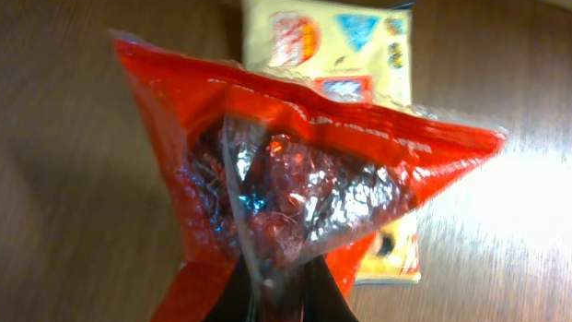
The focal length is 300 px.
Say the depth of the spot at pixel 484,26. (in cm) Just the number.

27.9

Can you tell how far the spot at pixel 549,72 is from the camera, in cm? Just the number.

28.2

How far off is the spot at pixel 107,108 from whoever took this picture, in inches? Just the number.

8.8

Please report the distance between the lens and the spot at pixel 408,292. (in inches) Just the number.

9.3

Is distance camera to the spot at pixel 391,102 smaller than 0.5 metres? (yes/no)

yes

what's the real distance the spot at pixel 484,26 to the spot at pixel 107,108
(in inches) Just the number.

13.3

